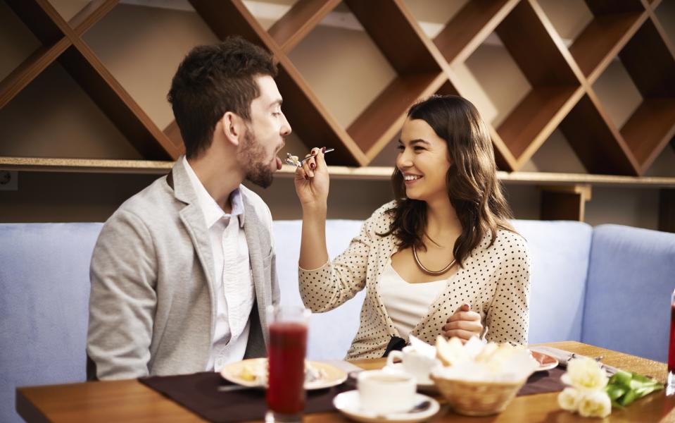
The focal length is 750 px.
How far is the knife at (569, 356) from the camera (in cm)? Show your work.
Opposite edges: (530, 349), (615, 372)
Physical size parallel to the image plane ≈ 17.6 cm
Size in pixels = √((615 - 530)² + (372 - 349)²) = 88 px
Depth = focal length × physical size / size in pixels = 750 × 17.6 / 88 = 150.0 cm
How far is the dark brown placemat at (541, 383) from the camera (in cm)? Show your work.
Opposite edges: (517, 394), (563, 388)
Physical size parallel to the image plane ≈ 8.0 cm
Size in pixels = √((563 - 517)² + (394 - 388)²) = 46 px
Depth = focal length × physical size / size in pixels = 750 × 8.0 / 46 = 130.4 cm
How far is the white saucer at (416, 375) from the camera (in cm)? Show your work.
Opposite edges: (387, 360), (437, 392)
Physical size parallel to the image plane ≈ 9.4 cm
Size in pixels = √((437 - 387)² + (392 - 360)²) = 59 px
Depth = focal length × physical size / size in pixels = 750 × 9.4 / 59 = 119.5 cm
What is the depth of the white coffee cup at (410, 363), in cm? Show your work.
Opposite edges: (385, 362), (436, 362)
Physical size parallel to the image plane ≈ 8.0 cm
Size in pixels = 436 - 385 = 51 px
Depth = focal length × physical size / size in pixels = 750 × 8.0 / 51 = 117.6 cm
